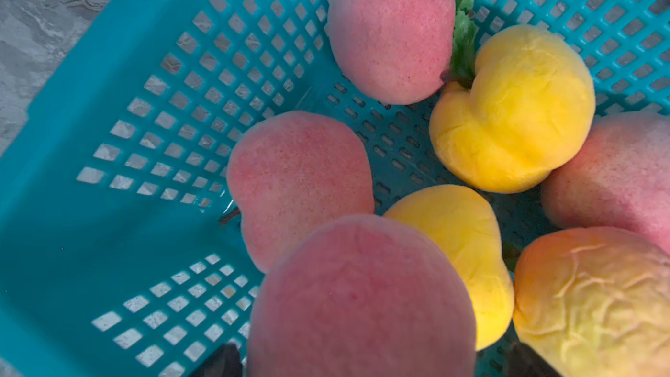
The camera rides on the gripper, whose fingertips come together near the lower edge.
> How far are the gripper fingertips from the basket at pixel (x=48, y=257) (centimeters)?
Around 13 cm to the basket at pixel (x=48, y=257).
